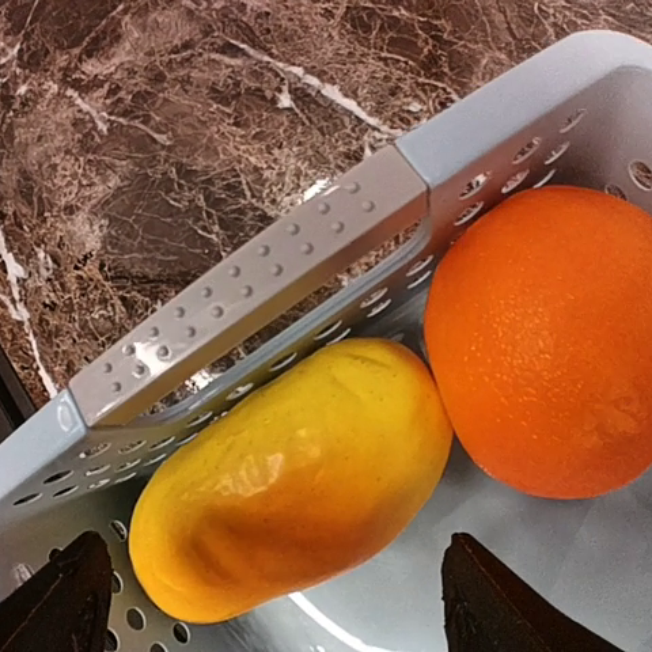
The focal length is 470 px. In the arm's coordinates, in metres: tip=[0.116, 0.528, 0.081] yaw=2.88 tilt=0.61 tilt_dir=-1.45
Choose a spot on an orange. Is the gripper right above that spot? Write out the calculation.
Orange: pixel (567, 325)
Going straight down, the gripper lands at: (287, 549)
Error right in the picture ≈ 0.058 m
Error up in the picture ≈ 0.050 m
Picture right, in the arm's axes = (cos(yaw), sin(yaw)) = (cos(2.88), sin(2.88)) = (-0.966, 0.259)
Picture up, in the arm's axes = (-sin(yaw), cos(yaw)) = (-0.259, -0.966)
Move = error right × picture right + error up × picture up = 0.058 × (-0.966, 0.259) + 0.050 × (-0.259, -0.966) = (-0.069, -0.033) m
New position = tip + move = (0.116, 0.528) + (-0.069, -0.033) = (0.047, 0.495) m
Distance to move = √((-0.069)² + (-0.033)²) = 0.076 m
Lined up (within 0.02 m)? 0.076 ≥ 0.02, so no
